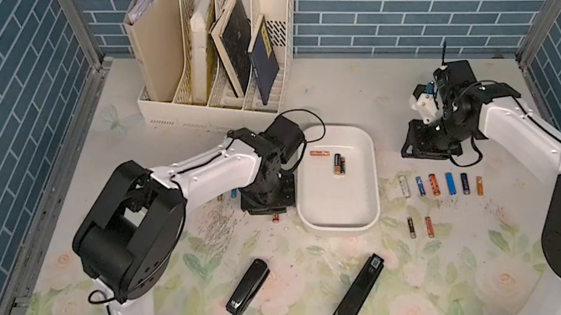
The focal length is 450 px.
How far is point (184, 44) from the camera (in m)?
1.051
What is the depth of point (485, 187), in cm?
98.6
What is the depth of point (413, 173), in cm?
100.8
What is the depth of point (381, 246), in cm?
90.4
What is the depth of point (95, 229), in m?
0.499
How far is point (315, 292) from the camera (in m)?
0.844
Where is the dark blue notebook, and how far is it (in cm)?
(263, 53), 108.8 cm
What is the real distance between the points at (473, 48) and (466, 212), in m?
0.506
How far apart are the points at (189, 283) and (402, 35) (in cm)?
80.6
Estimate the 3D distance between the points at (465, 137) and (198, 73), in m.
0.588
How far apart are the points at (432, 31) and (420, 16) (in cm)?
6.7
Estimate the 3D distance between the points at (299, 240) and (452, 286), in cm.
30.3
